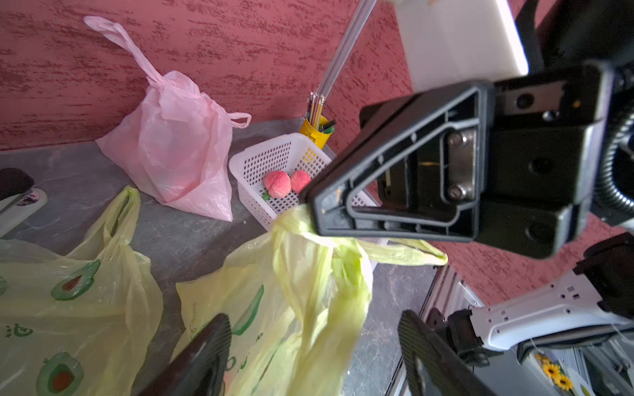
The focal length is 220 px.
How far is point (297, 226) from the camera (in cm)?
7.9
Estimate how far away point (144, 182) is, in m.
0.401
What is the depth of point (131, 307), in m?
0.295
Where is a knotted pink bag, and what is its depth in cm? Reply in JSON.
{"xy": [175, 144], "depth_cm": 38.7}
